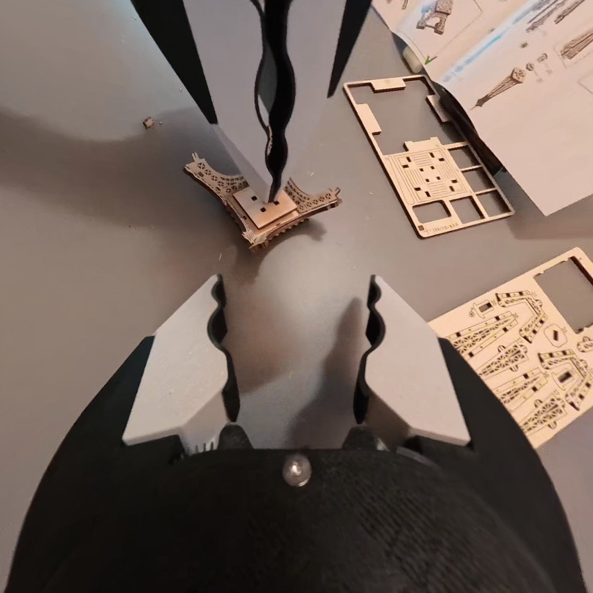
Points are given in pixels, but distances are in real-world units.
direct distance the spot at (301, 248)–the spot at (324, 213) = 3.5cm
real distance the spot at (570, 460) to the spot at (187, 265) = 26.5cm
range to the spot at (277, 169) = 14.3cm
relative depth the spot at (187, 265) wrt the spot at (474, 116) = -4.5cm
